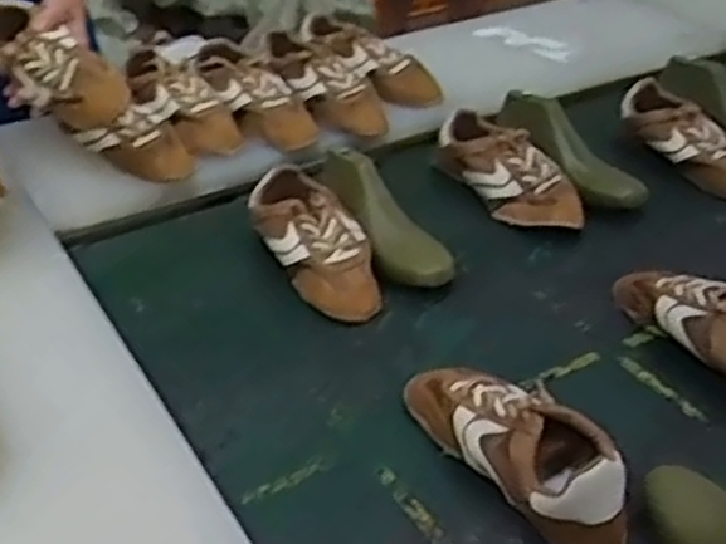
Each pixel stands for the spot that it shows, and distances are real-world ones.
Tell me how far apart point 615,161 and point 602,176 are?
10.1 cm

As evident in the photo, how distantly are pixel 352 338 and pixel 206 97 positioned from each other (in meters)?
0.393

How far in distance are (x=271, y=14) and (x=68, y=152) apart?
0.618m

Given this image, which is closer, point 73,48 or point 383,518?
point 383,518

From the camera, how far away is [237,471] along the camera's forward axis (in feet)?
2.587

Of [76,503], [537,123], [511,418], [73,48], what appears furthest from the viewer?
[537,123]

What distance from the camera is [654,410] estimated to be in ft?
2.822

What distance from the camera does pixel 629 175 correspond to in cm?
116.0

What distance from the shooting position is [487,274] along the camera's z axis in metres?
1.013

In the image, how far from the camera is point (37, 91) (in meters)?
1.011

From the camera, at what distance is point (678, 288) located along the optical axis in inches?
36.79

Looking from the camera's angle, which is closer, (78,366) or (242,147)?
(78,366)

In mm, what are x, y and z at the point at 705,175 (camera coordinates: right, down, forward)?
(410, -116, 1202)

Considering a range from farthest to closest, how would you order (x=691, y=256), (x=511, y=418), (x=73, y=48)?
(x=691, y=256)
(x=73, y=48)
(x=511, y=418)

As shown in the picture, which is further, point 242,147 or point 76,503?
point 242,147

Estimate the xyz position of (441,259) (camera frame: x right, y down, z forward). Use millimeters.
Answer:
(80, -13, 1018)

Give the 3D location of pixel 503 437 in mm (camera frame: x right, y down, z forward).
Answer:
(108, 127, 751)

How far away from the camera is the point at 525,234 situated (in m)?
1.088

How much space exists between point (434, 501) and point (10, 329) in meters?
0.392

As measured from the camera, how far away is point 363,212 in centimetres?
102.9

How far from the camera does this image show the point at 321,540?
0.710 meters

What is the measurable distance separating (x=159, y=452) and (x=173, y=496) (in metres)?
0.049

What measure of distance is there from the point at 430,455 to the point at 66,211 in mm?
520
